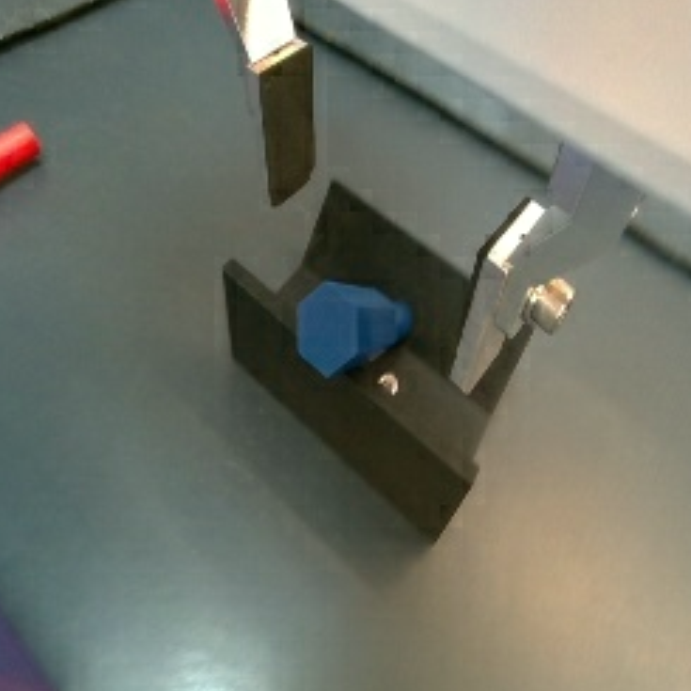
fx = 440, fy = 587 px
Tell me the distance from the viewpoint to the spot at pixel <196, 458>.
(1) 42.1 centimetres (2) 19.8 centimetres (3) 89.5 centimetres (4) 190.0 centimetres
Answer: (2)
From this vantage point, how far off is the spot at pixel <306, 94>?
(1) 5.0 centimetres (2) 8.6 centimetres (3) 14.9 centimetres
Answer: (3)
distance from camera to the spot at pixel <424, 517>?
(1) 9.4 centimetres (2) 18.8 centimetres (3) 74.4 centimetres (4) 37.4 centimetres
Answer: (2)
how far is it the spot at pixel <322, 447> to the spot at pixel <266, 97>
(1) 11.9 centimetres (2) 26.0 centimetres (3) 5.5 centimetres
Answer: (1)
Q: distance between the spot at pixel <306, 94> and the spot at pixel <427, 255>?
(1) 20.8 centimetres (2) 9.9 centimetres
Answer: (2)
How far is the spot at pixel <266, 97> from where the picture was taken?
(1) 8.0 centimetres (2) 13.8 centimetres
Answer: (2)
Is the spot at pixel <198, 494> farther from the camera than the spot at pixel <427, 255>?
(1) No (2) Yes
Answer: (1)
